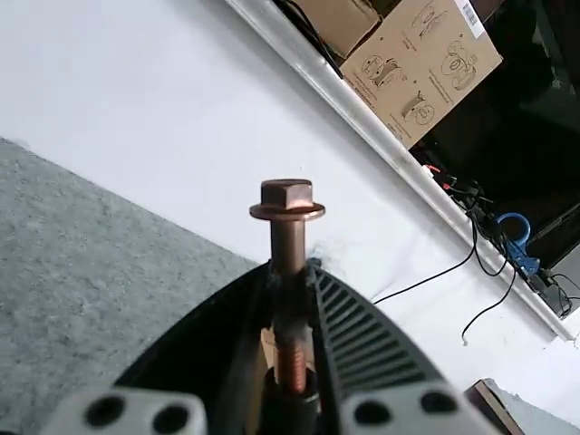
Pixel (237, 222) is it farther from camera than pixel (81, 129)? yes
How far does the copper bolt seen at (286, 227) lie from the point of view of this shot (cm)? 11.5
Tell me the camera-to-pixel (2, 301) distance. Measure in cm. 26.1
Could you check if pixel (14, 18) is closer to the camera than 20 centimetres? no
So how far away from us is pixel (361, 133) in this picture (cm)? 54.8
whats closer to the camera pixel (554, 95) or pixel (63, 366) pixel (63, 366)
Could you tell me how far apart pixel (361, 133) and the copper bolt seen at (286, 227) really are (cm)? 45.9
